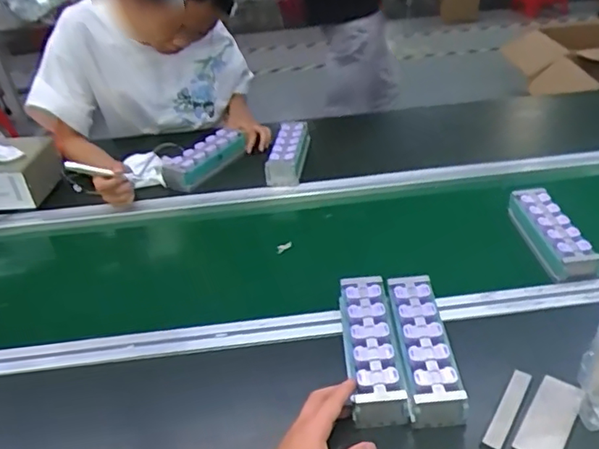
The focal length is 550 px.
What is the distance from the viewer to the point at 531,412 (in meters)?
0.568

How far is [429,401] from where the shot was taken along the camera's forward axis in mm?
554

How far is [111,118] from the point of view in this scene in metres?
1.142

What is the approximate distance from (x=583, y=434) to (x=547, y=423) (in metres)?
0.041

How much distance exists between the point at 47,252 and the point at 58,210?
135 mm

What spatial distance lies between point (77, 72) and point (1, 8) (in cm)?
136.0

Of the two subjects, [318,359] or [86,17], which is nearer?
[318,359]

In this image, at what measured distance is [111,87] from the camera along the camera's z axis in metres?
1.088

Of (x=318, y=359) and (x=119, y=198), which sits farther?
(x=119, y=198)

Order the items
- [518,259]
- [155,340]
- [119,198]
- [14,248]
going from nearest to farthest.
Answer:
[155,340], [119,198], [14,248], [518,259]

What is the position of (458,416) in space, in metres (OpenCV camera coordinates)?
(0.165, 0.199, 0.566)

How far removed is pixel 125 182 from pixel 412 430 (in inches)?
24.03

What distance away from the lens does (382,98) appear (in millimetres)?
2168

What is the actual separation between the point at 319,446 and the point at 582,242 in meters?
0.485

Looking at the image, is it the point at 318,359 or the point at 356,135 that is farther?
the point at 356,135

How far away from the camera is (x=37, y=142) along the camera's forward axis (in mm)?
991

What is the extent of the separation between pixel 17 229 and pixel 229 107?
0.481 meters

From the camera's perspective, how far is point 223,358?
0.697m

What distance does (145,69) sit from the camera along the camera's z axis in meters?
1.082

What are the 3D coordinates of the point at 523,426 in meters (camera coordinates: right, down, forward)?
(0.230, 0.208, 0.558)

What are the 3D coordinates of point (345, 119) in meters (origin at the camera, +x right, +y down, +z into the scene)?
(0.105, -0.239, 1.261)

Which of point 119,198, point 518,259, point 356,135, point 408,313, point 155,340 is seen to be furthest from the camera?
point 356,135

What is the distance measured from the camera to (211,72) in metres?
1.166
